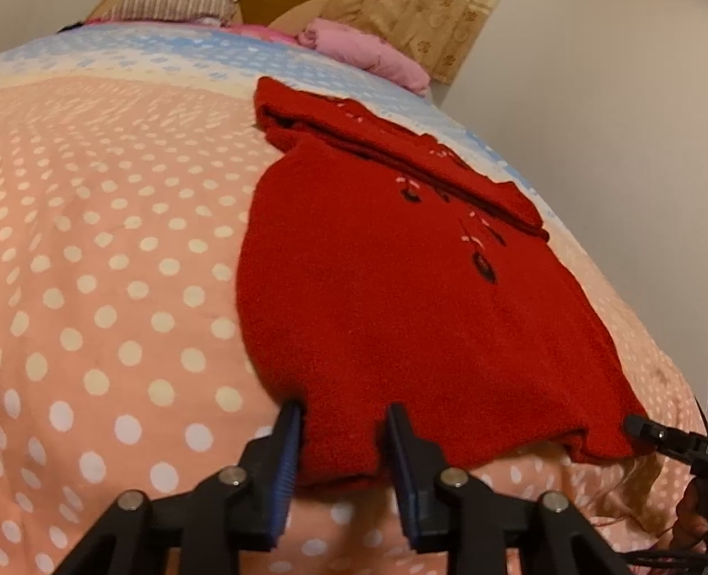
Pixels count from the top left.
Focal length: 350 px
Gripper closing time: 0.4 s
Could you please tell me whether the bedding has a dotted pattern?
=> Yes, it does.
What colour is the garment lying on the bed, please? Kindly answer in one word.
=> Red
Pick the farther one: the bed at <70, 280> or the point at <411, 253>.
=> the point at <411, 253>
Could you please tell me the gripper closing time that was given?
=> The gripper closing time given is 0.4 s.
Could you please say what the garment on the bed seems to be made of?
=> It seems to be made of a soft, fuzzy knitted fabric.
